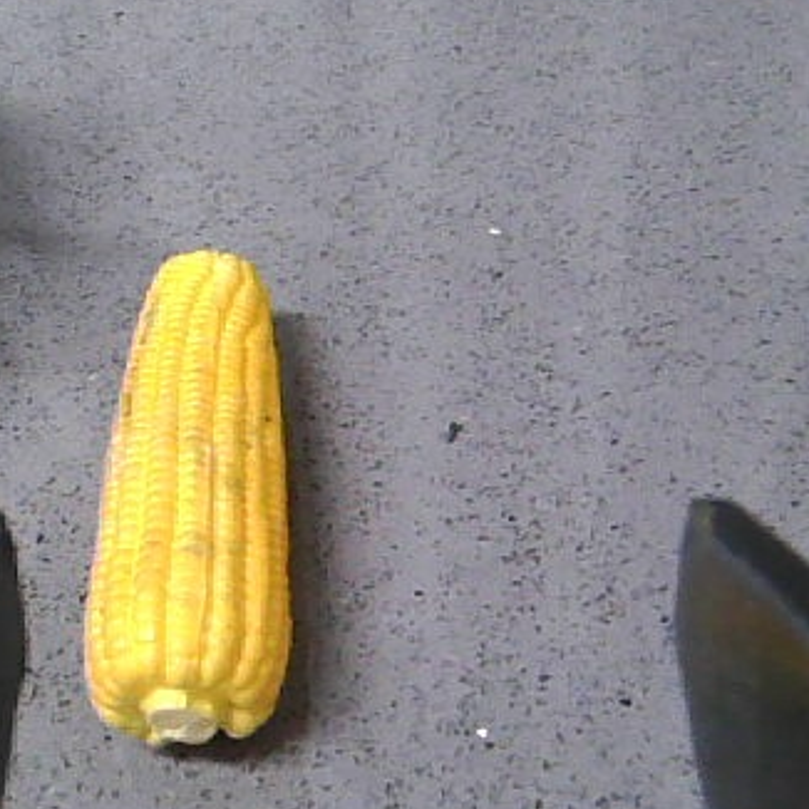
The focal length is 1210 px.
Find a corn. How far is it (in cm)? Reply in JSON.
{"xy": [189, 594], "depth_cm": 28.7}
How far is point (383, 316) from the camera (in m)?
0.417
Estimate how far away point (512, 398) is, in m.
0.384
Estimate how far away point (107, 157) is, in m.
0.502
